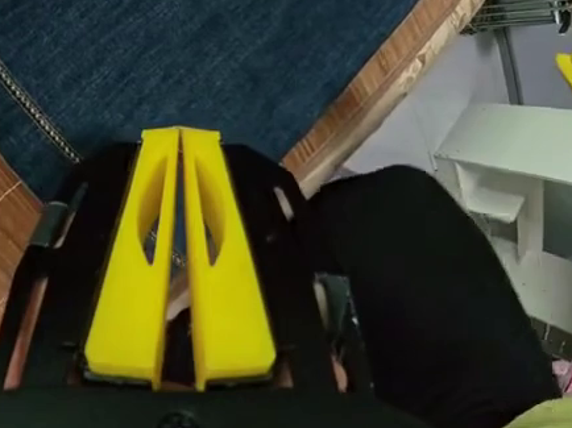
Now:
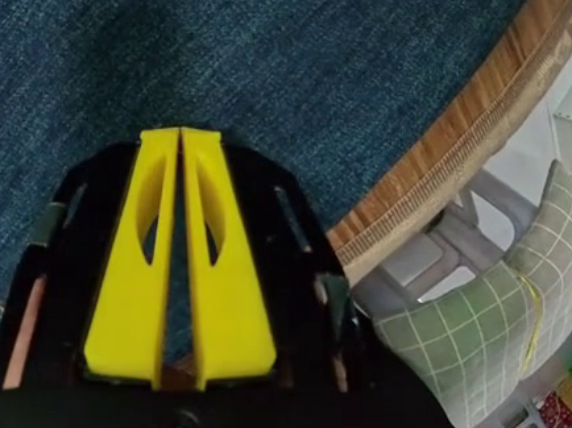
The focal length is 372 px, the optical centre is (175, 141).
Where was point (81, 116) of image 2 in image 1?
[179, 72]
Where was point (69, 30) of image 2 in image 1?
[179, 27]
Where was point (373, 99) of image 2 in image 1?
[314, 80]
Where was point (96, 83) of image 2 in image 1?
[189, 56]
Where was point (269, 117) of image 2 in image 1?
[268, 83]
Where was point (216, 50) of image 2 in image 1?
[245, 48]
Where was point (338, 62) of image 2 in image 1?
[297, 60]
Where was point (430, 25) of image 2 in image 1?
[339, 47]
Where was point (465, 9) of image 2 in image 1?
[356, 41]
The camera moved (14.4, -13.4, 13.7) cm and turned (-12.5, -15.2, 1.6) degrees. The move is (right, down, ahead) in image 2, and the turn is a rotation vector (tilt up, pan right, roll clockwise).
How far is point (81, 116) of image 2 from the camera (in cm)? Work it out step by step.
Match in image 1: (179, 72)
Lens distortion: small
With the camera's turn undone = (179, 72) rotated by (12.5, 15.2, -1.6) degrees = (281, -24)
Shift in x = 281 - 81 = 200 px
Pixels from centre = 281 - 175 = 106 px
Depth = (focal length × move right - pixels from centre × move ahead) / shift = (372 × 14.4 - 106 × 13.7) / 200 = (5356.8 - 1452.2) / 200 = 3904.6 / 200 = 19.5 cm
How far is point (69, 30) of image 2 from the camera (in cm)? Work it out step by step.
Match in image 1: (179, 27)
Lens distortion: too large to triangulate
Depth by eye ≈ 17.9 cm
